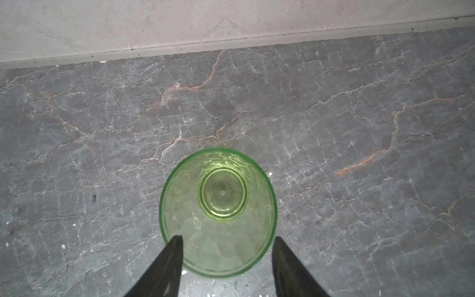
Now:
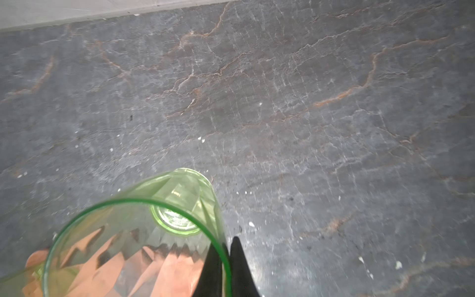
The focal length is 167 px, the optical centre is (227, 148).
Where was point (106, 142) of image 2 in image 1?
[55, 235]
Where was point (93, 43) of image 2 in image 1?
[39, 96]
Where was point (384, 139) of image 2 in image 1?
[420, 212]
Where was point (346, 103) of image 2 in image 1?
[372, 170]
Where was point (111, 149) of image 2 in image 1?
[63, 246]
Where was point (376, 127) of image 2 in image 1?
[409, 199]
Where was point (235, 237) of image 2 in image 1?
moved
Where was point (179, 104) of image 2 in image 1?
[164, 177]
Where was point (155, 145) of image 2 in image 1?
[130, 236]
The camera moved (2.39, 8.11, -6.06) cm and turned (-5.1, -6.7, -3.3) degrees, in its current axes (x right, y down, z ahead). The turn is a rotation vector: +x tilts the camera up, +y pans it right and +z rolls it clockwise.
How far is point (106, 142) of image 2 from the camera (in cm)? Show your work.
Match in image 1: (55, 235)
Lens distortion: small, but non-square pixels can throw off triangulation
Estimated depth ~ 29.9 cm
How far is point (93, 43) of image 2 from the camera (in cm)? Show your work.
Match in image 1: (39, 96)
Lens distortion: small, but non-square pixels can throw off triangulation
Estimated depth ~ 30.6 cm
